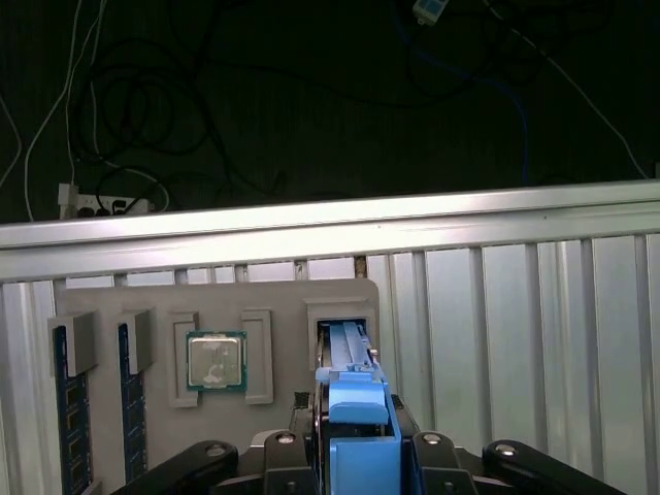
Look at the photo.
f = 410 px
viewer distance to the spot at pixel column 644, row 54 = 113.1cm
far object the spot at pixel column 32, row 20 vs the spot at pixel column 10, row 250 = the spot at pixel column 32, row 20
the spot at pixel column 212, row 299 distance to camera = 26.4cm
